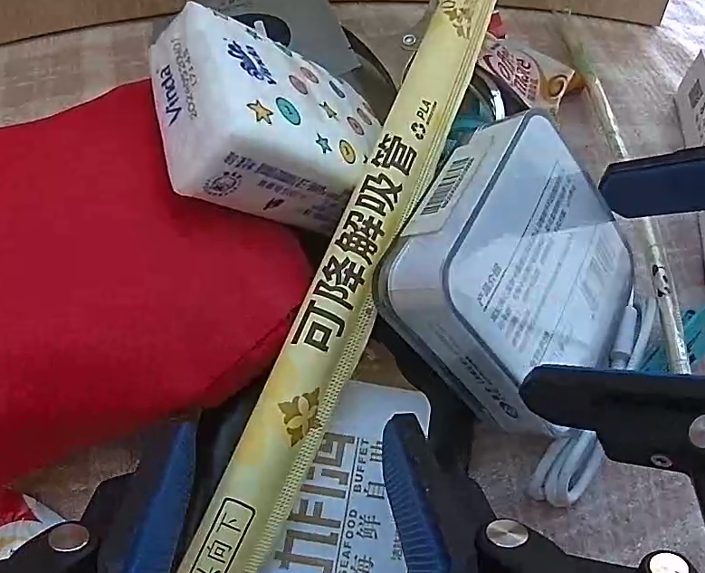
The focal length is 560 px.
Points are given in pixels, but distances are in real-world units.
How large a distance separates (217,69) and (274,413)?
0.078 meters

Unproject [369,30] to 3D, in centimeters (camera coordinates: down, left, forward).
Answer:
(-11.0, -0.9, 22.3)

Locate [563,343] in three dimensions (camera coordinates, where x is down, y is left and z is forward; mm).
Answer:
(15, -55, 136)

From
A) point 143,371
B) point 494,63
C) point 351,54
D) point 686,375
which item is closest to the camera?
point 686,375

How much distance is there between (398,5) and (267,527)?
22.2 cm

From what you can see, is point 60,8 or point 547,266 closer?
point 547,266

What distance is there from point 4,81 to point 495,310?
8.13 inches

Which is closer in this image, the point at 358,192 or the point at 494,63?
the point at 358,192

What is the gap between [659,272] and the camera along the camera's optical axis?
0.537 feet

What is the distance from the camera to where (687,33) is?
0.923ft

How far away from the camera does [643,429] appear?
93 millimetres

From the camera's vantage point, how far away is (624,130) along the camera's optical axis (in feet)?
0.731

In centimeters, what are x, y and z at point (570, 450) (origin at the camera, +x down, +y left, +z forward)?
(4.5, -6.1, 14.2)

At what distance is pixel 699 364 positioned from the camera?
178 millimetres

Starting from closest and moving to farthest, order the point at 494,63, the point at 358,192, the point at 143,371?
the point at 143,371, the point at 358,192, the point at 494,63

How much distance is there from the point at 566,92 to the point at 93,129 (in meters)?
0.186

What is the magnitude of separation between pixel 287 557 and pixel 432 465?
0.049 meters

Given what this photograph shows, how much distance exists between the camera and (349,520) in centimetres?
12.8

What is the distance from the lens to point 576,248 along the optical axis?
0.469 ft

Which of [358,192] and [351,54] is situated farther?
[351,54]

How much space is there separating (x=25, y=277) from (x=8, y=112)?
112 mm

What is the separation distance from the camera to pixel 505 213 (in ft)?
0.407

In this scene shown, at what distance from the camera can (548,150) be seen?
0.138m
